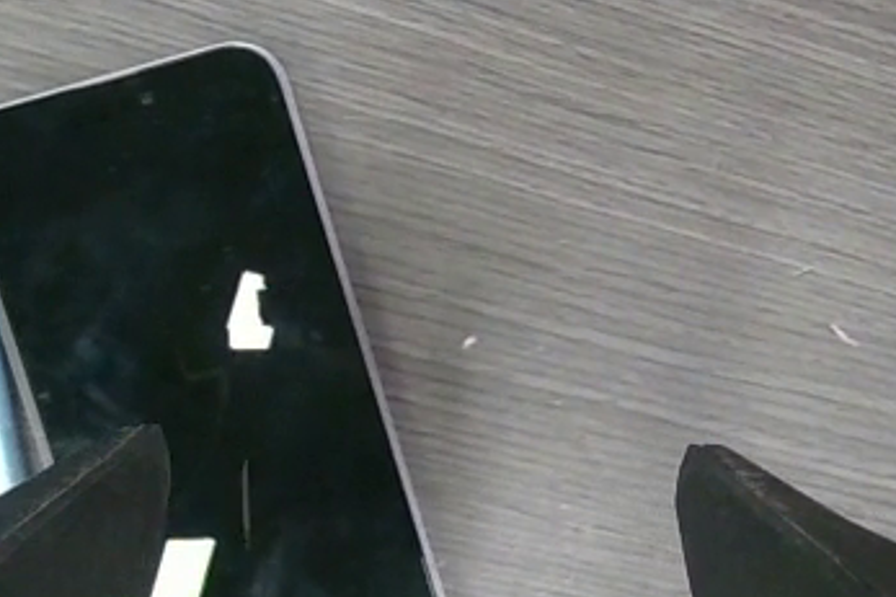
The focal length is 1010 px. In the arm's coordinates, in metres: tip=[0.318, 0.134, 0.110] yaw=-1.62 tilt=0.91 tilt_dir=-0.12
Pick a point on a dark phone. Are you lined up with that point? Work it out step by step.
Dark phone: pixel (169, 293)
Where the gripper would land if lowered straight down: (388, 434)
Offset right in the image ≈ -0.051 m
Offset up in the image ≈ 0.033 m
Image right, in the arm's axes = (cos(yaw), sin(yaw)) = (cos(-1.62), sin(-1.62)) = (-0.049, -0.999)
Image up, in the arm's axes = (-sin(yaw), cos(yaw)) = (0.999, -0.049)
Move = offset right × image right + offset up × image up = -0.051 × (-0.049, -0.999) + 0.033 × (0.999, -0.049) = (0.035, 0.049) m
Goal = tip + move = (0.318, 0.134) + (0.035, 0.049) = (0.353, 0.183) m
Distance to move = √(0.035² + 0.049²) = 0.060 m
Lined up (within 0.02 m)? 0.060 ≥ 0.02, so no
